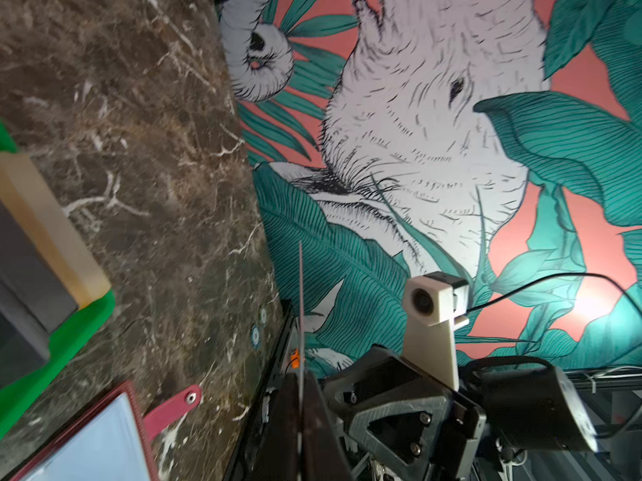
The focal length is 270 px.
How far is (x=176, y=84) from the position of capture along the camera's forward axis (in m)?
0.349

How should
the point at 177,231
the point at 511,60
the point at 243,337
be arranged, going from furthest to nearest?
1. the point at 511,60
2. the point at 243,337
3. the point at 177,231

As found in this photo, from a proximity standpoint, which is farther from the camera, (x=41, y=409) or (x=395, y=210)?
(x=395, y=210)

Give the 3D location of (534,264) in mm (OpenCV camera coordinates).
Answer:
(494, 52, 681)

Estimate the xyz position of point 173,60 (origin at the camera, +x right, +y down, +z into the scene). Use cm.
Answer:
(-20.4, -23.3, 34.9)

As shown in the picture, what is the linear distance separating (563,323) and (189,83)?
3.077 ft

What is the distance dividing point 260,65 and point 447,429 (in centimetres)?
70.4

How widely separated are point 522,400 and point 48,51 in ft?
1.508

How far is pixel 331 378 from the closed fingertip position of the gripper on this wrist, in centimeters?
12.7

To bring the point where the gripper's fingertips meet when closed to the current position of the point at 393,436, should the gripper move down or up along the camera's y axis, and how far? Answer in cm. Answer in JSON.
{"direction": "down", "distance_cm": 8.6}

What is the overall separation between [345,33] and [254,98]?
0.245 m

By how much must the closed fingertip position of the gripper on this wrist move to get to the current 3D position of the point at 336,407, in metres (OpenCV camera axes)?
(0.019, 0.066, 0.107)

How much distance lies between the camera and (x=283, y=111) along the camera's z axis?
2.107ft

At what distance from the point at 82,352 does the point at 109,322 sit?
1.10 inches

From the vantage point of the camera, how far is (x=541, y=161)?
24.55 inches

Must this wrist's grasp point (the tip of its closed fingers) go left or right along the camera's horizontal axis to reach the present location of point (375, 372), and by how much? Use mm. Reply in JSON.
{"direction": "right", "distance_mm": 55}

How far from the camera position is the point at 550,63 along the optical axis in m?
0.581

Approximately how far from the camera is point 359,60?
0.605m

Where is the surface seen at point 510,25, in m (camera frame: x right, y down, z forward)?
(0.380, -0.408, 0.572)

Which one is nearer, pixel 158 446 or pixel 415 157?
pixel 158 446

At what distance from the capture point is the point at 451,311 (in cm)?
22.5

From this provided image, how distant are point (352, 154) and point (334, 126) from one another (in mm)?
75

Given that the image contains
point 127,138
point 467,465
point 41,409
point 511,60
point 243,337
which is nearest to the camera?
point 41,409

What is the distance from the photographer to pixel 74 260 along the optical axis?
14.4 centimetres

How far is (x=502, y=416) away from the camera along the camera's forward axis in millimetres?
249

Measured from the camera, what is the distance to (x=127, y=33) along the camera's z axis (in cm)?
26.8

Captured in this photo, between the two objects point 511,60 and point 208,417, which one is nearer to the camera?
point 208,417
